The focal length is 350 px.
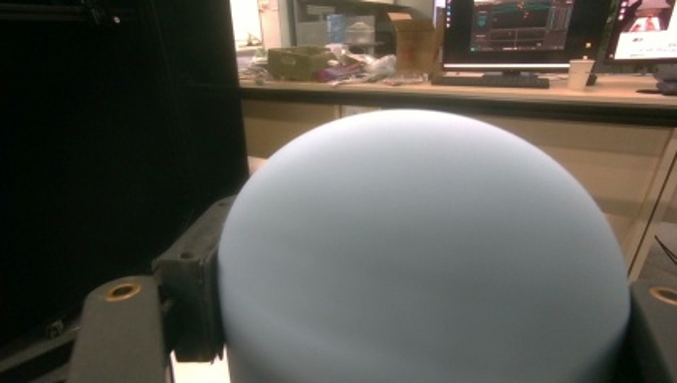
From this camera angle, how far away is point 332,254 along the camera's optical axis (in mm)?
66

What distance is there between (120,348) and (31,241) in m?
1.216

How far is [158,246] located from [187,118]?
19.67 inches

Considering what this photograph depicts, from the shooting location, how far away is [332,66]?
1.671 metres

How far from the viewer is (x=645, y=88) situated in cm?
120.1

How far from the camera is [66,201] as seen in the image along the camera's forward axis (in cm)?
102.5

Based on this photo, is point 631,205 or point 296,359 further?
point 631,205

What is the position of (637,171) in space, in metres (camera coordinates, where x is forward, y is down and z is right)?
(1.184, -0.068, 1.031)

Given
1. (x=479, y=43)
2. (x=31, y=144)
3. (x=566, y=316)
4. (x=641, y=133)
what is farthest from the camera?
(x=479, y=43)

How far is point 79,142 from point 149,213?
337 millimetres

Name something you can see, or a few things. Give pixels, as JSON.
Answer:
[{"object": "cluttered desk", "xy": [447, 88]}]

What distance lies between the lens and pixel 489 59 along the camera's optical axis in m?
1.546

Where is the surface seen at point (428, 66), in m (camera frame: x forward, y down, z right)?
(1.565, -0.566, 0.410)

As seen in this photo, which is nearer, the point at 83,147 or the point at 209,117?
the point at 83,147

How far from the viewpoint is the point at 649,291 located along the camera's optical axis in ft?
0.224

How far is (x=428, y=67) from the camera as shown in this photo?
1567mm

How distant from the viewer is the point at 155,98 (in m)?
1.228

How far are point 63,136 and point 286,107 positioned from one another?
3.053 ft
